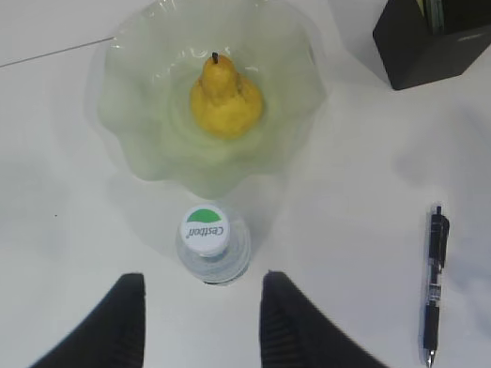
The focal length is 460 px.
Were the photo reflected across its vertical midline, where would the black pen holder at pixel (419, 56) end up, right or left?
Left
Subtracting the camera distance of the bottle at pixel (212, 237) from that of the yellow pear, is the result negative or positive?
Positive
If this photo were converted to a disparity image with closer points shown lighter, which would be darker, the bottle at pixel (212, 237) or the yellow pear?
The yellow pear
